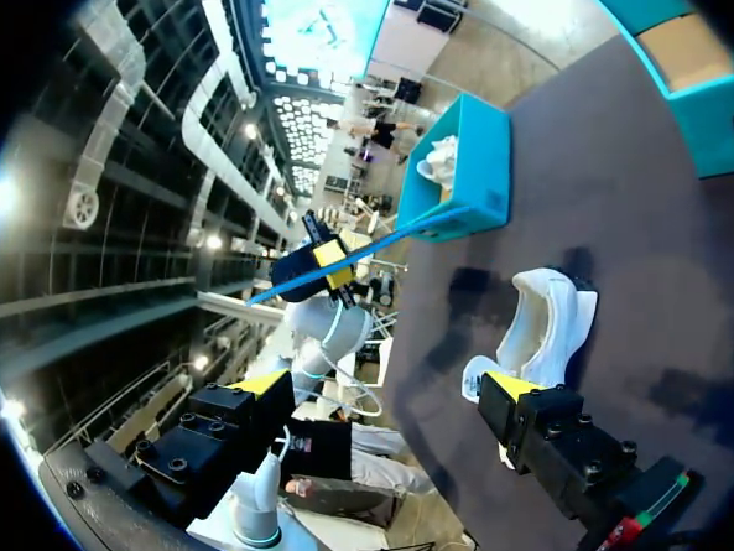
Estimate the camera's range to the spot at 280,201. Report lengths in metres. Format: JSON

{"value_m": 7.58}

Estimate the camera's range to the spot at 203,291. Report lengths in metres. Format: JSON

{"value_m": 6.28}

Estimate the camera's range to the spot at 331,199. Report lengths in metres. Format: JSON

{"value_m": 7.06}

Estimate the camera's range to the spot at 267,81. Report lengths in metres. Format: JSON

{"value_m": 5.43}

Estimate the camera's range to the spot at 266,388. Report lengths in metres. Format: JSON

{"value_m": 0.09}

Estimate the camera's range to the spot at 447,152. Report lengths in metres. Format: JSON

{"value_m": 0.60}

